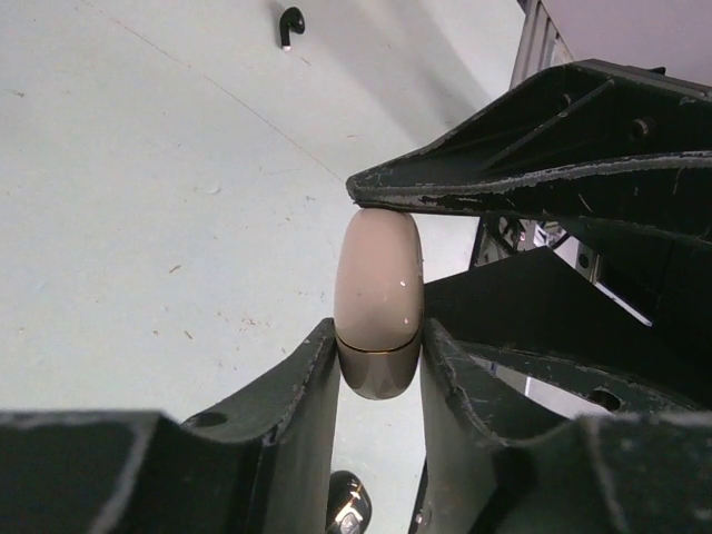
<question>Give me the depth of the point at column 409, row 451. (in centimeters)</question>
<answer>It's about 37.1 cm away.</answer>
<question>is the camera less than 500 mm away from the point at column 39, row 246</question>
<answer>yes</answer>
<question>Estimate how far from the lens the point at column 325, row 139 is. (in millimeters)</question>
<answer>It's roughly 360 mm from the lens.</answer>
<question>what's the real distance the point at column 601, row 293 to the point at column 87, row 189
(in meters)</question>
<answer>0.240 m or so.</answer>
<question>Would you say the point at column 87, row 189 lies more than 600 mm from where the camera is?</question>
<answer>no</answer>
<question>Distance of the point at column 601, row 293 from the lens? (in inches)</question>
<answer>The depth is 6.1 in.</answer>
